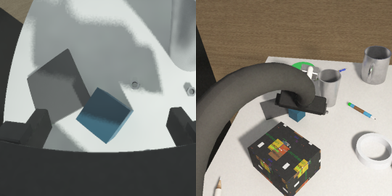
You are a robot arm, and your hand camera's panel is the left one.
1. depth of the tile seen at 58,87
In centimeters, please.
Roughly 17.8 cm from the viewpoint.
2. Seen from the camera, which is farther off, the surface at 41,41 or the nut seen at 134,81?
The surface at 41,41 is farther.
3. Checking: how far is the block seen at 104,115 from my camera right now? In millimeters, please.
Estimated at 123 mm.
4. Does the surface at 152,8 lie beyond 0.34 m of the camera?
No.
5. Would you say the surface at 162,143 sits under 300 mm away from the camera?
Yes.
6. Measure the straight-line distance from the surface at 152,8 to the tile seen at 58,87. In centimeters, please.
roughly 16.2 cm
